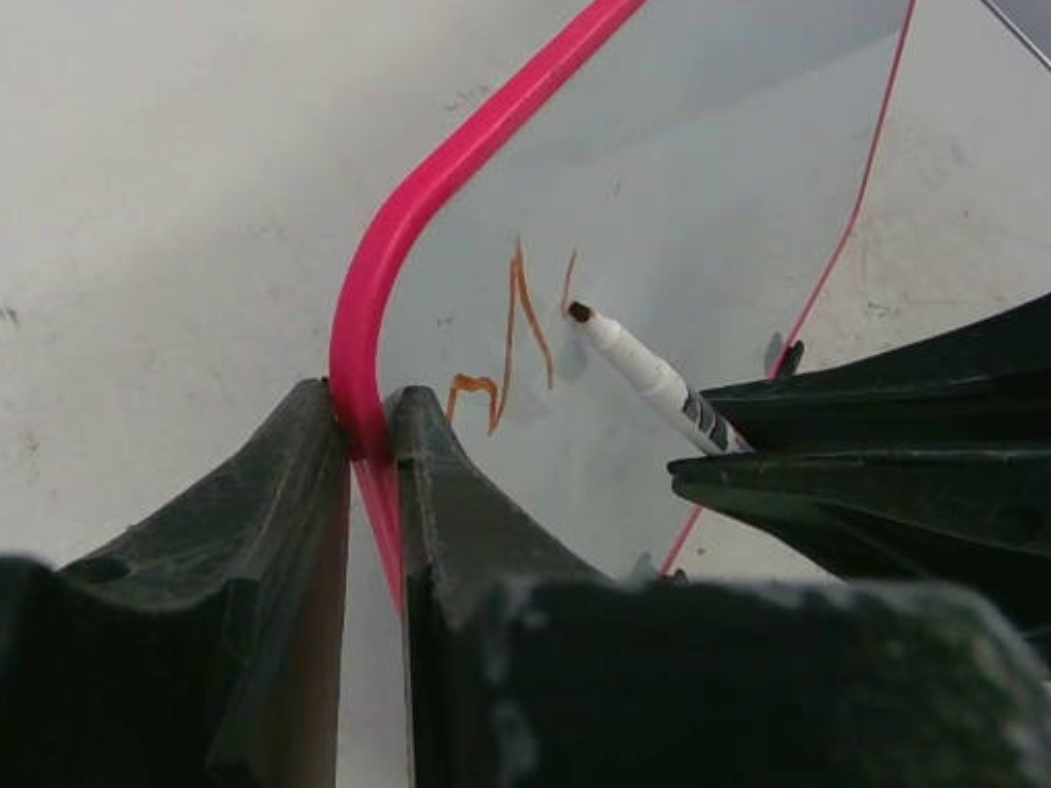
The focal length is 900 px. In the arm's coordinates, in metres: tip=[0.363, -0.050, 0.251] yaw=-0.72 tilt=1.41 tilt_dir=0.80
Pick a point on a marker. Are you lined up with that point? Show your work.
Marker: at (651, 374)
Where the gripper would land if lowered vertically: (368, 403)
Gap right in the image ~ 0.077 m
Gap up in the image ~ 0.030 m
Image right, in the arm's axes = (cos(yaw), sin(yaw)) = (cos(-0.72), sin(-0.72)) = (0.752, -0.659)
Image up, in the arm's axes = (-sin(yaw), cos(yaw)) = (0.659, 0.752)
Move = gap right * image right + gap up * image up = 0.077 * (0.752, -0.659) + 0.030 * (0.659, 0.752) = (0.078, -0.028) m
New position = tip + move = (0.363, -0.050) + (0.078, -0.028) = (0.441, -0.078) m
Distance to move = sqrt(0.078**2 + (-0.028)**2) = 0.083 m
Lined up (within 0.02 m)? 0.083 >= 0.02, so no
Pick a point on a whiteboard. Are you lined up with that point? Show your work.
Whiteboard: at (651, 177)
Where the gripper would land if lowered vertically: (368, 403)
Gap right in the image ~ 0.068 m
Gap up in the image ~ 0.069 m
Image right, in the arm's axes = (cos(yaw), sin(yaw)) = (cos(-0.72), sin(-0.72)) = (0.752, -0.659)
Image up, in the arm's axes = (-sin(yaw), cos(yaw)) = (0.659, 0.752)
Move = gap right * image right + gap up * image up = 0.068 * (0.752, -0.659) + 0.069 * (0.659, 0.752) = (0.097, 0.007) m
New position = tip + move = (0.363, -0.050) + (0.097, 0.007) = (0.460, -0.043) m
Distance to move = sqrt(0.097**2 + 0.007**2) = 0.097 m
Lined up (within 0.02 m)? 0.097 >= 0.02, so no
